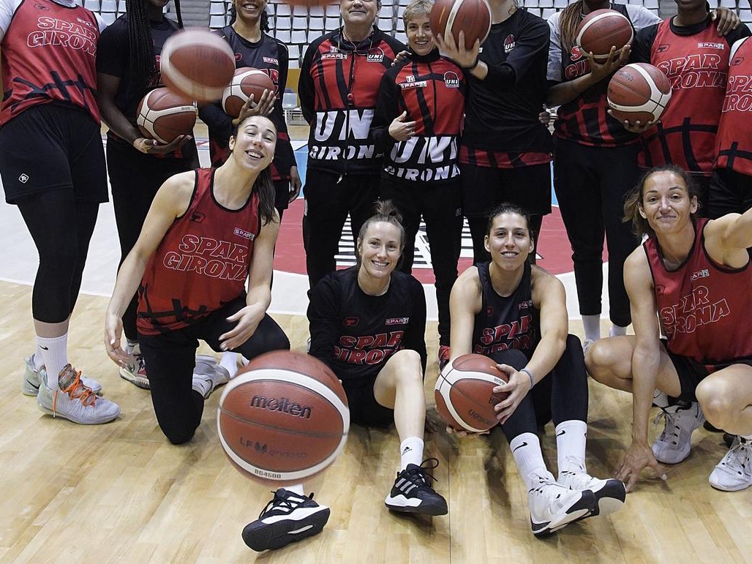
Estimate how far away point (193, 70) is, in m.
2.758
